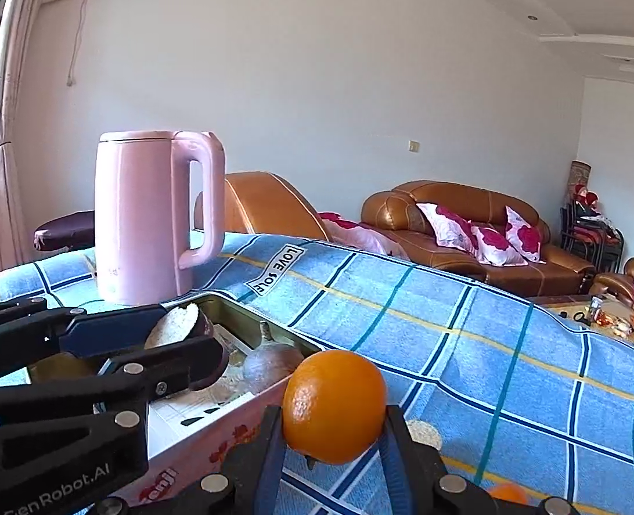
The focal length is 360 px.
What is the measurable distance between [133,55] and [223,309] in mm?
2267

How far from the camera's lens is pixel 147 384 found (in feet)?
0.346

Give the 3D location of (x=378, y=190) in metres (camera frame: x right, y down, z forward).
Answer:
(0.471, -0.531, 2.710)

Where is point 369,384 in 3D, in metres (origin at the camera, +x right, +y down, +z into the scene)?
(0.016, 0.038, 0.102)

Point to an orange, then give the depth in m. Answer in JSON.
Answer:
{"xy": [334, 408], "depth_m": 0.097}

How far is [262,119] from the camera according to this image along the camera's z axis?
7.375 feet

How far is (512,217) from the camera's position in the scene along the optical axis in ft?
9.145

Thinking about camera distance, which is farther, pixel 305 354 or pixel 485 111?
pixel 485 111

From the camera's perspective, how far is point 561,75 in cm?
305.0

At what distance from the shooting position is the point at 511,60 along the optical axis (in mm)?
2784

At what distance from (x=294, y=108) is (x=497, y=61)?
6.886 feet

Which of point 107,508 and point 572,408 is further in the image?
point 572,408

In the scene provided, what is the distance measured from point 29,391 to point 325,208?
8.404 feet

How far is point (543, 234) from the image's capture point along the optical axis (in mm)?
3028

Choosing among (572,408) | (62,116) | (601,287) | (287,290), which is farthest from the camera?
(601,287)

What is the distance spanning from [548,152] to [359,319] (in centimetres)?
403.5

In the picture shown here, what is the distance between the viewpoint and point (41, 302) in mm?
136

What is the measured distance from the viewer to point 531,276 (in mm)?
2248
